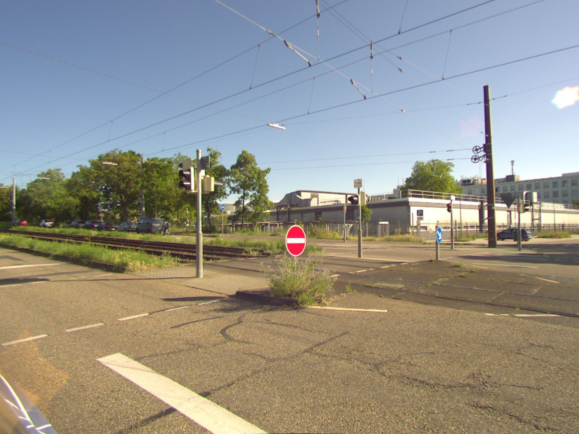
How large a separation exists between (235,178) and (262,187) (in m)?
3.34

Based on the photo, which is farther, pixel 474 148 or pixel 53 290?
pixel 474 148

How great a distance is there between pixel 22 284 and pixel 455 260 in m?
14.4

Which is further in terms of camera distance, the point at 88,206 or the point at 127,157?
the point at 88,206

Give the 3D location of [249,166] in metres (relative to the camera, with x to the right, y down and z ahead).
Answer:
(-5.09, -6.27, 46.24)

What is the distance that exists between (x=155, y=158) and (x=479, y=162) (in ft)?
151

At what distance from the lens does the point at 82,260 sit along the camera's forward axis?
13.1m

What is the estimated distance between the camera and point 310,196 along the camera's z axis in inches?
2987

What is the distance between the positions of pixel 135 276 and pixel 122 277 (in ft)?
1.03

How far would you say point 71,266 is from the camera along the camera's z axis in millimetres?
12613

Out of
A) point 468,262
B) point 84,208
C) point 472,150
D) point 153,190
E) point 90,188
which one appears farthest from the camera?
point 84,208

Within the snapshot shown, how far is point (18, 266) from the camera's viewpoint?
41.2 feet

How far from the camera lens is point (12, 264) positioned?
528 inches

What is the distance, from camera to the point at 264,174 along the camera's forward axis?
142 feet

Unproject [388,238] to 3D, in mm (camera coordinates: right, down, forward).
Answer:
(9230, 1960, 33388)

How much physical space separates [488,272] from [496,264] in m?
2.87

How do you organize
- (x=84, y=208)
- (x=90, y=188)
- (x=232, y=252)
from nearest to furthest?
(x=232, y=252)
(x=90, y=188)
(x=84, y=208)

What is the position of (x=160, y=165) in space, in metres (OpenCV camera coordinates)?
(-19.35, -7.53, 54.84)

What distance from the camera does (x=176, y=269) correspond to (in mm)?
11051

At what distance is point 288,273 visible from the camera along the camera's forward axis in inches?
398

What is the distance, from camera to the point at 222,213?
44.6 metres

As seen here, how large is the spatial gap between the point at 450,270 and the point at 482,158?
17.4m

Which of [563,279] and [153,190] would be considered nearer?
[563,279]
